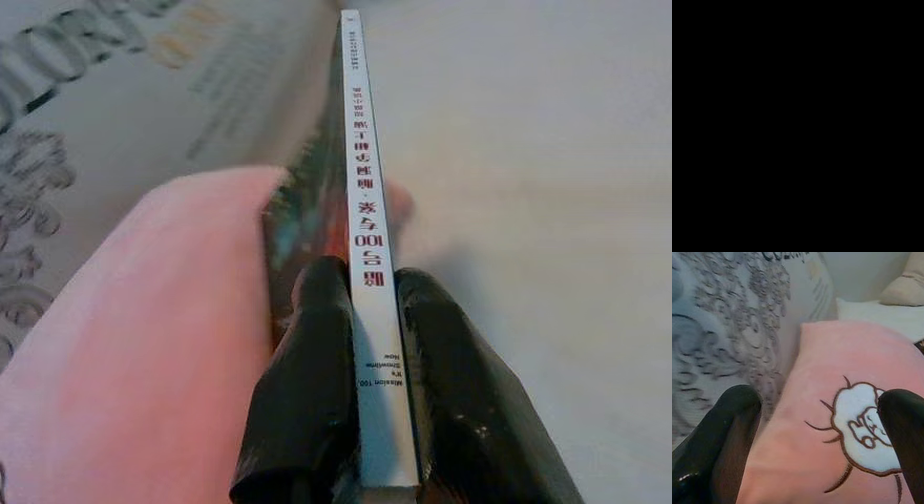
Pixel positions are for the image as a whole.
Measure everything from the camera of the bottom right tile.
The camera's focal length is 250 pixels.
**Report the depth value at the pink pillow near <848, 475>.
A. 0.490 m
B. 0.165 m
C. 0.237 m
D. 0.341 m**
B

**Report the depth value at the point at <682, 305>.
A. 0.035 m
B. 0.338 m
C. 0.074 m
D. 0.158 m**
D

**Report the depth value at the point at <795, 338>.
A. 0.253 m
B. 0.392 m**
B

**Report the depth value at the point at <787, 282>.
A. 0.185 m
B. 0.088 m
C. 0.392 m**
C

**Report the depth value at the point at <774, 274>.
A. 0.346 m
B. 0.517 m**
A

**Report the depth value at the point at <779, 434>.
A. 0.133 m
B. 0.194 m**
B

